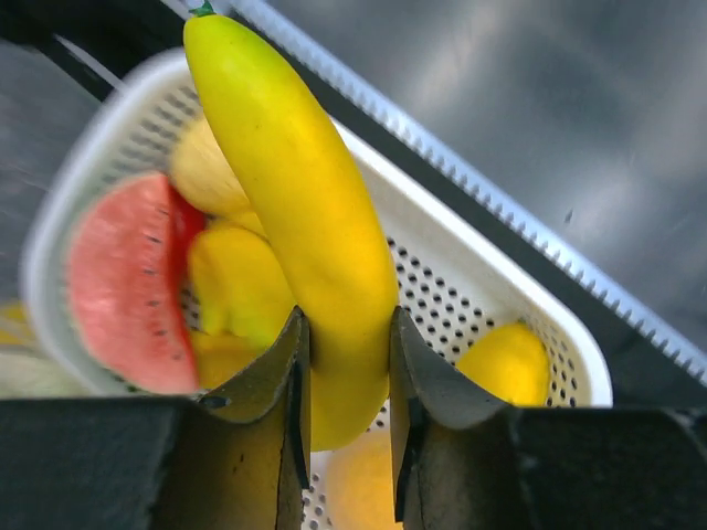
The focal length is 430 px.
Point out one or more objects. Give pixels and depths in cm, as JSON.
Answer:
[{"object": "yellow banana", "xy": [305, 199], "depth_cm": 11.8}]

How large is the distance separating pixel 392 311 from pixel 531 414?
0.10 meters

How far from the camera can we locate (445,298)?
0.33 m

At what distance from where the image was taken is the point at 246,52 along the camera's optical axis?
11.2 centimetres

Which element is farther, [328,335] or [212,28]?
[328,335]

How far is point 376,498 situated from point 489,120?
0.898 ft

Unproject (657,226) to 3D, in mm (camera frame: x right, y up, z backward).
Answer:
(212, 28, -305)

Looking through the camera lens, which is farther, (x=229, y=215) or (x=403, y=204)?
(x=229, y=215)

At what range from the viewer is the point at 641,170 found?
30.3 centimetres

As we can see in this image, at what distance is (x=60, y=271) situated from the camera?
11.73 inches

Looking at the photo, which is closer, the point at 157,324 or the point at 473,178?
the point at 157,324

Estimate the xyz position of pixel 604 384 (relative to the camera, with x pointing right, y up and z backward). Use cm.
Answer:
(13.4, -6.5, -23.5)

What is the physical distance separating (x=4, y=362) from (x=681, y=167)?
1.542 ft

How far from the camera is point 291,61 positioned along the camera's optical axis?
33.5 cm

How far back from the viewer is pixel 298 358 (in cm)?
10.4

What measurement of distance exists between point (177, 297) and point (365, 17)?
249 millimetres

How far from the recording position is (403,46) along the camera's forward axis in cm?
32.2

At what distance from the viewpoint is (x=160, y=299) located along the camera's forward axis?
294 millimetres
